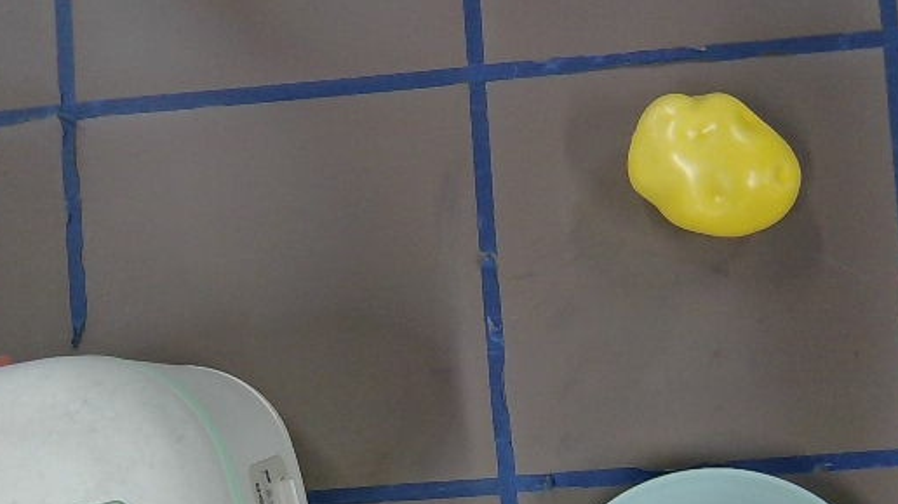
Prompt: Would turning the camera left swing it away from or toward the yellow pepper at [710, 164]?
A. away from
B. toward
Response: A

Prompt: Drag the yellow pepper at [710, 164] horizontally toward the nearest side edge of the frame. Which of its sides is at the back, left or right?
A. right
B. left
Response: B

